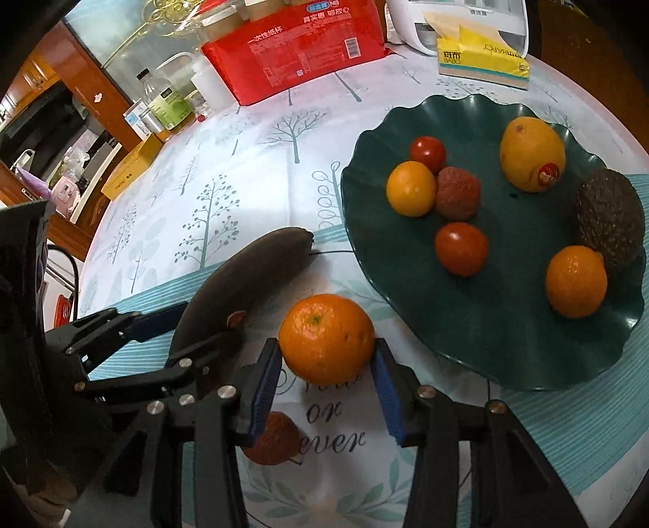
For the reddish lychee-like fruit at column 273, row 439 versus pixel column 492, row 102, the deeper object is pixel column 492, row 102.
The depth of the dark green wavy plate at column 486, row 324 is 4.1 inches.
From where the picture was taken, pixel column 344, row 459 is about 4.3 inches away.
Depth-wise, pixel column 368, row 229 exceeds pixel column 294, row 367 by 1.1 inches.
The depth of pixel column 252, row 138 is 10.7 inches.
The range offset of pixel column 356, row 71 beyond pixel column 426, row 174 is 6.5 inches.
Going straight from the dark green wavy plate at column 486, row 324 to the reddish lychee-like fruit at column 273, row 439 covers 4.7 inches.
